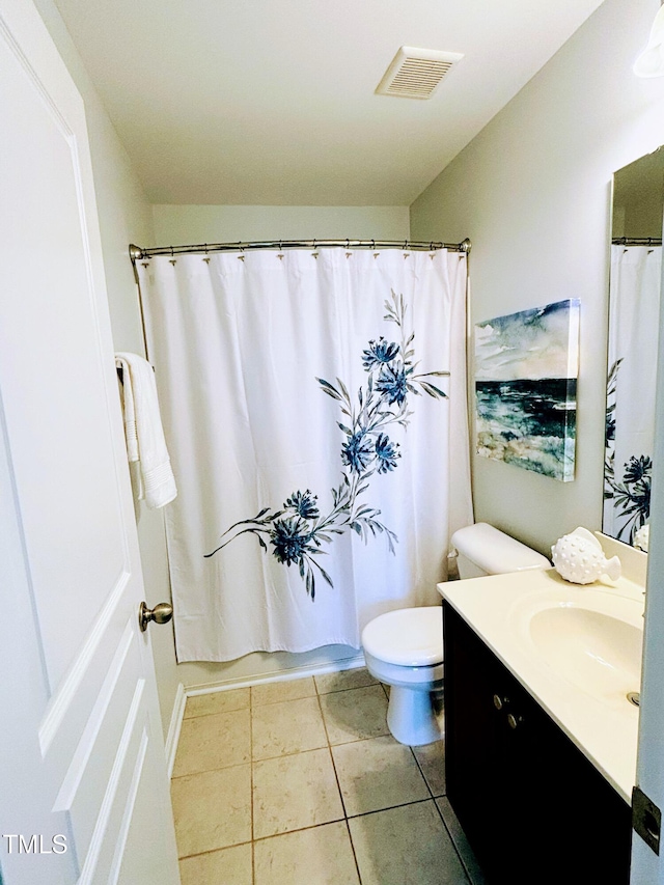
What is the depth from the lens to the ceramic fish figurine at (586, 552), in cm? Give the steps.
Edges: (552, 561), (620, 561)
Real size across the view ≈ 20.2 cm
Size in the image = 620 - 552 = 68 px
Focal length ≈ 420 px
Depth = focal length · real size / size in the image = 420 · 20.2 / 68 = 124.8 cm
